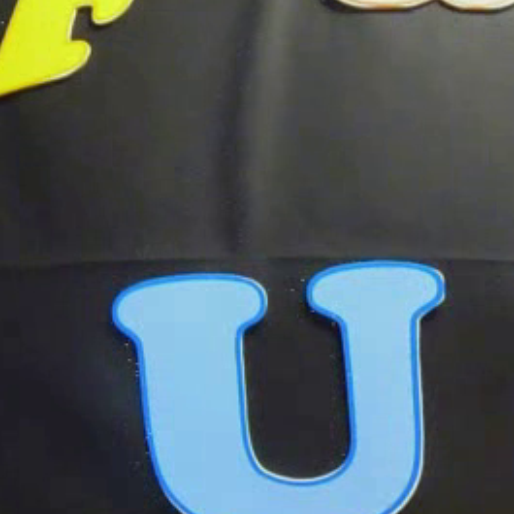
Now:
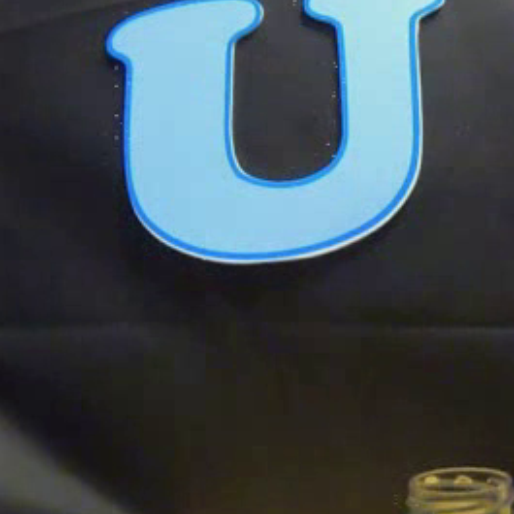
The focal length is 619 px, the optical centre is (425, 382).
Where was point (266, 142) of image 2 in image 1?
[281, 441]
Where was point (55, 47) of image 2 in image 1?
[58, 301]
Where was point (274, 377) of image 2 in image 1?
out of view
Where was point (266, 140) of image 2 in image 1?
[281, 439]
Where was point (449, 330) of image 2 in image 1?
out of view
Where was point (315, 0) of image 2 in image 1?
[318, 291]
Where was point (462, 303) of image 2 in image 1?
out of view
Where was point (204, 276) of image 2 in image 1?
out of view
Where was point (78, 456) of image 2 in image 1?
out of view
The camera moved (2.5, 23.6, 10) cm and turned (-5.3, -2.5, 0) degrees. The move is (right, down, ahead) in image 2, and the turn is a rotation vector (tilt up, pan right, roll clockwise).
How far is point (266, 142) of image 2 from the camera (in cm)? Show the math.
Match in image 1: (281, 441)
Lens distortion: too large to triangulate
Depth by eye ≈ 47.7 cm
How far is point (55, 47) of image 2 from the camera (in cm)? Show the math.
Match in image 1: (58, 301)
Lens distortion: too large to triangulate
Depth by eye ≈ 46.0 cm
